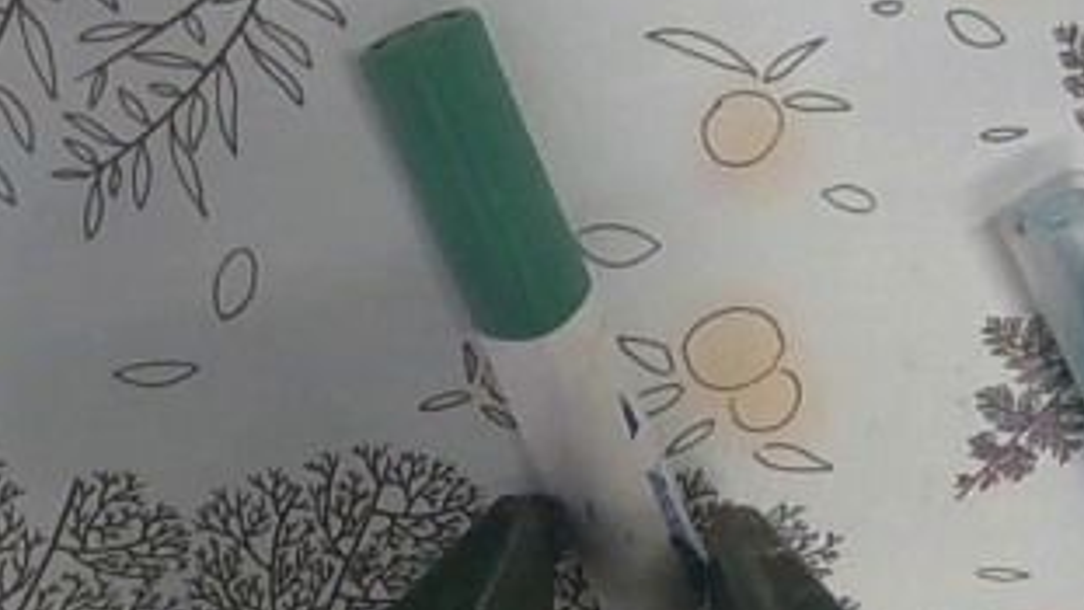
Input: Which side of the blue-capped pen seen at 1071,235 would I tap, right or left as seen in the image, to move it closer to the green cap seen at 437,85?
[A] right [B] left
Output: A
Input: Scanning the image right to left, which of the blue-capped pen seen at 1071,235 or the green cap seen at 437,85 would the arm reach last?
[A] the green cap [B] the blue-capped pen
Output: A
